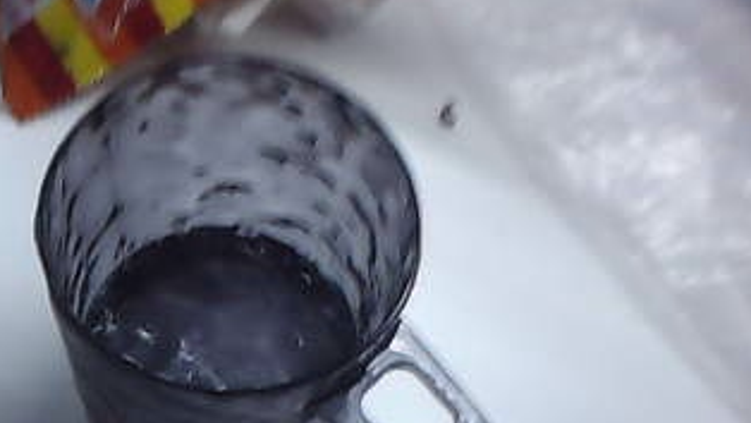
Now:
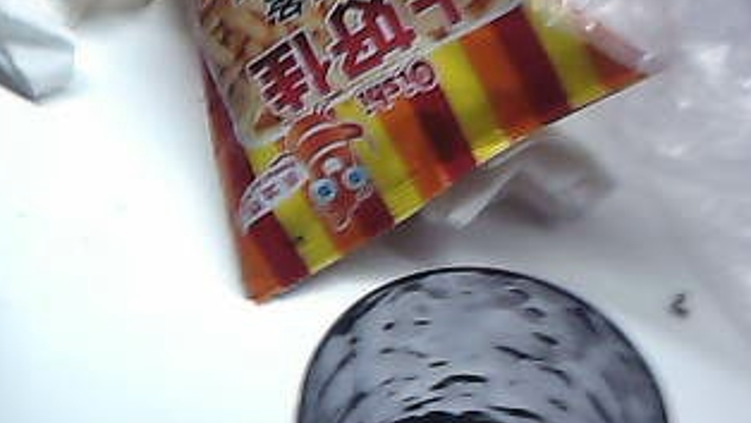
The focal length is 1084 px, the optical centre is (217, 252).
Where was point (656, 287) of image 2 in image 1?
[425, 96]
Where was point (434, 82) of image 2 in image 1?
out of view
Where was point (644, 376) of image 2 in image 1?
[397, 167]
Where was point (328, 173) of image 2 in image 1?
out of view
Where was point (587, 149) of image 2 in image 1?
out of view
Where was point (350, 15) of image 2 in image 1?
out of view
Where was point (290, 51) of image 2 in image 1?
out of view
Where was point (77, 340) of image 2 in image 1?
out of view
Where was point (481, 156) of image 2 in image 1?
out of view
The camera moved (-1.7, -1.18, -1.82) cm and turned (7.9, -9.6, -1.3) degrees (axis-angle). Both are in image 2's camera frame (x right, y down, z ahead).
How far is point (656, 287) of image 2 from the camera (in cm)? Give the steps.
In image 1: (425, 96)
Lens distortion: small
With the camera's turn undone = (425, 96) rotated by (-7.9, 9.6, 1.3) degrees = (620, 250)
Disparity in y = 250 − 287 = -37 px
Pixels from centre = 250 − 252 = -2 px
Depth = (focal length × move down − pixels from centre × move ahead) ÷ disparity = (1084 × (-1.18) − (-2) × (-1.82)) ÷ (-37) = (-1279.12 − 3.64) ÷ (-37) = -1282.76 ÷ (-37) = 34.7 cm
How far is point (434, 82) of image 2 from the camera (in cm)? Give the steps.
In image 1: out of view, so can't triangulate
Depth by eye ≈ 34.3 cm
